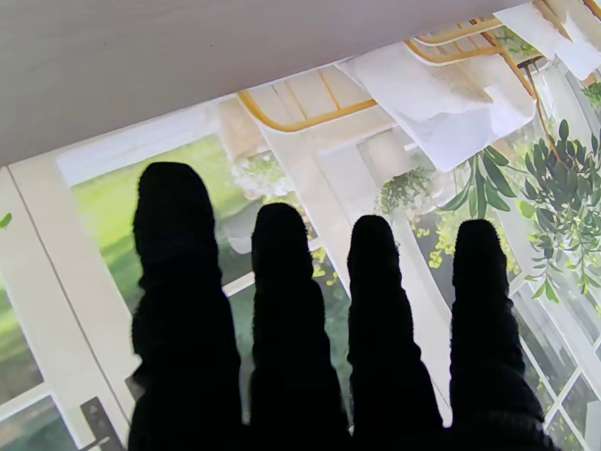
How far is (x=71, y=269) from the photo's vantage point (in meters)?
0.42

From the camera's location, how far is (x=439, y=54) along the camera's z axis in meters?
0.57

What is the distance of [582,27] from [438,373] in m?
0.76

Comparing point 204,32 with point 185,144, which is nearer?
point 204,32

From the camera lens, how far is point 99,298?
0.42 meters

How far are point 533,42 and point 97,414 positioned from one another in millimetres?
841

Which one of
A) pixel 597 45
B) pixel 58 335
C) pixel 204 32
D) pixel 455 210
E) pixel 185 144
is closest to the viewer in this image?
pixel 204 32

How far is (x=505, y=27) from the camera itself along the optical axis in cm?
62.6

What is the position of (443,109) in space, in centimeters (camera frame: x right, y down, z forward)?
(21.8, -17.7, 55.3)

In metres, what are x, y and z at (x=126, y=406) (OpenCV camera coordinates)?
(-0.162, 0.172, 0.402)

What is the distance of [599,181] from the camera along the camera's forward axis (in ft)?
2.23

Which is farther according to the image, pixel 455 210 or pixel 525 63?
pixel 525 63

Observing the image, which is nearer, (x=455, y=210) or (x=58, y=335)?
(x=58, y=335)

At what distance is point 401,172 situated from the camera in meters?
0.53

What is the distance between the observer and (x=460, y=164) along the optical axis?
1.879ft

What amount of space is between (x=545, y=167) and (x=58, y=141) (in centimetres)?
71.7

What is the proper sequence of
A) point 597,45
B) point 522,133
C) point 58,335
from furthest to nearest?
point 597,45 → point 522,133 → point 58,335

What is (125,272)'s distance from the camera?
16.71 inches

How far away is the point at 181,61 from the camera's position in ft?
1.15

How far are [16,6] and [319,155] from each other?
0.33 metres

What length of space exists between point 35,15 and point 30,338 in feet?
0.97

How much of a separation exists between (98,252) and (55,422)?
0.16m

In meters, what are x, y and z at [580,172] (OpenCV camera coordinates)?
(0.543, -0.104, 0.668)
